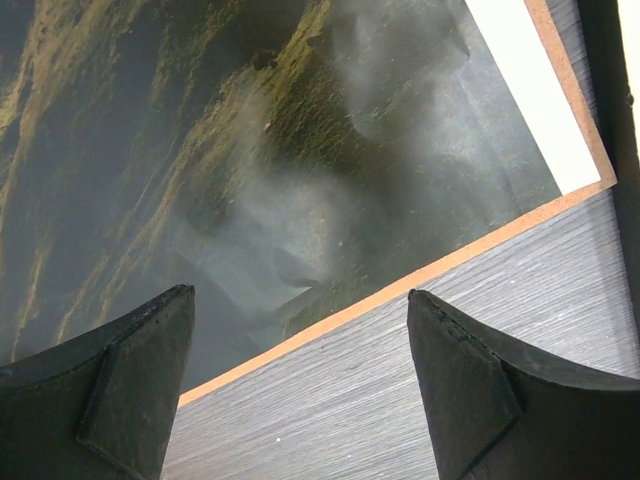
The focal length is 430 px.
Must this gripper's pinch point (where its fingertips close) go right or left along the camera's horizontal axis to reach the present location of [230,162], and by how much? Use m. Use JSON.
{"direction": "left", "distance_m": 0.024}

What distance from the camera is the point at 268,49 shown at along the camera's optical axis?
0.128m

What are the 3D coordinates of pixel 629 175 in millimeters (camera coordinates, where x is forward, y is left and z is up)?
(141, -100, 21)

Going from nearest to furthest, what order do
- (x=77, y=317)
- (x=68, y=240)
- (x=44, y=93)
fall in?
(x=44, y=93) → (x=68, y=240) → (x=77, y=317)

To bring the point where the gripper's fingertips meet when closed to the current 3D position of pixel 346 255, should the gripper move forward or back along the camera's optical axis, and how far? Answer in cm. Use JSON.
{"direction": "forward", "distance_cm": 2.3}

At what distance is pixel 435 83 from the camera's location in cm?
13.4

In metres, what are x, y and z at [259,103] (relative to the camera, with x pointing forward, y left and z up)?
(0.137, 0.019, 0.043)

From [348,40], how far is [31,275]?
0.158 m

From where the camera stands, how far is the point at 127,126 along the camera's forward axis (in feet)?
0.464

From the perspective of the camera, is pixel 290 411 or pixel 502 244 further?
pixel 290 411

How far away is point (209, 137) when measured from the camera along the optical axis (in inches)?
5.66

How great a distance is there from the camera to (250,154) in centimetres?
14.8

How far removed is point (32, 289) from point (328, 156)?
5.54 inches

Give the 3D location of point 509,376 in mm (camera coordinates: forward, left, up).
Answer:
(76, -33, -24)

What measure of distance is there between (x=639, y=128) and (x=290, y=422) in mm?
209

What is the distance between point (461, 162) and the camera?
149 millimetres

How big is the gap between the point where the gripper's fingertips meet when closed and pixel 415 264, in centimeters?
5.3

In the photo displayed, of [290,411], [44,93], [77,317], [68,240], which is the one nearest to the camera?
[44,93]

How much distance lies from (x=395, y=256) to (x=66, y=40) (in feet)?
0.437

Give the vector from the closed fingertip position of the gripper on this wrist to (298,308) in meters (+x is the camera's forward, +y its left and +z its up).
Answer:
(0.039, 0.003, -0.011)

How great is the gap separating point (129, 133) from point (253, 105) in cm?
4.4

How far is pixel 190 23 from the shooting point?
0.124 metres

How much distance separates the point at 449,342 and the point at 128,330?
7.6 centimetres

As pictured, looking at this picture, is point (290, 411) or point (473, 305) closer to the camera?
point (473, 305)

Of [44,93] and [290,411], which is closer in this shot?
[44,93]

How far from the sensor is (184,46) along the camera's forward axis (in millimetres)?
127

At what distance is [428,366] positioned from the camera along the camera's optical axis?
0.405ft
